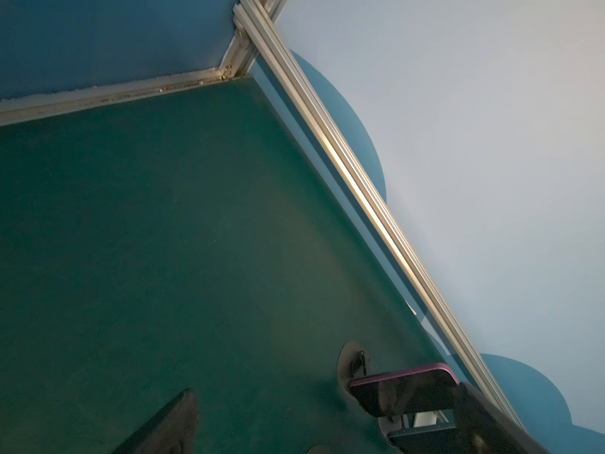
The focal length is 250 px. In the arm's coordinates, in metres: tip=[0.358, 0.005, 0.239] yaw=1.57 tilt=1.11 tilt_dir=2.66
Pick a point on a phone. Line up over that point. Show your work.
Phone: pixel (416, 390)
Going straight down, the gripper lands at: (158, 393)
Offset right in the picture ≈ 0.254 m
Offset up in the picture ≈ -0.001 m
Picture right, in the arm's axes = (cos(yaw), sin(yaw)) = (cos(1.57), sin(1.57)) = (0.001, 1.000)
Picture up, in the arm's axes = (-sin(yaw), cos(yaw)) = (-1.000, 0.001)
Move = offset right × picture right + offset up × picture up = 0.254 × (0.001, 1.000) + (-0.001) × (-1.000, 0.001) = (0.001, 0.254) m
Target = tip + move = (0.358, 0.005) + (0.001, 0.254) = (0.359, 0.259) m
Distance to move = √(0.001² + 0.254²) = 0.254 m
Lined up to begin with (within 0.02 m)? 0.254 ≥ 0.02, so no
